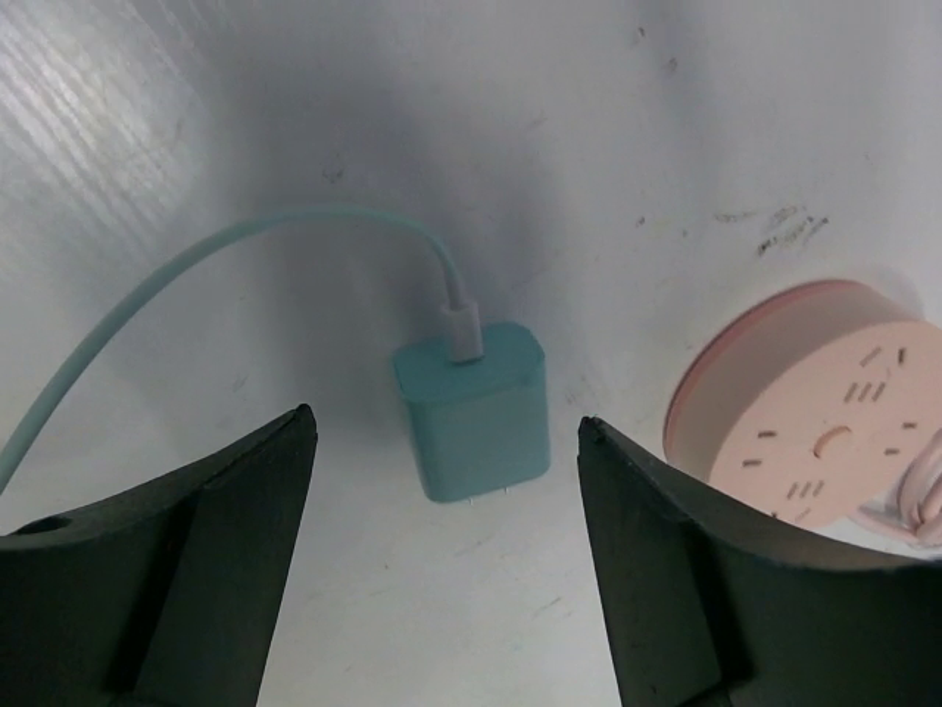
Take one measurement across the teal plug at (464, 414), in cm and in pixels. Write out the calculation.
True size ≈ 3.8 cm
Endpoints: (413, 427), (546, 395)
Size in the image = √((546 − 413)² + (427 − 395)²) = 137 px
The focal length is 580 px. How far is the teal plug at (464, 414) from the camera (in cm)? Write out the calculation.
Distance from the camera = focal length × true size / size in the image = 580 × 3.8 / 137 = 16.1 cm
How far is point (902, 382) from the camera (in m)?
0.195
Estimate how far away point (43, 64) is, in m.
0.115
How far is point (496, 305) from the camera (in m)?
0.172
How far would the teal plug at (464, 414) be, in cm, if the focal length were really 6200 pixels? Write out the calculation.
Distance from the camera = focal length × true size / size in the image = 6200 × 3.8 / 137 = 172.0 cm
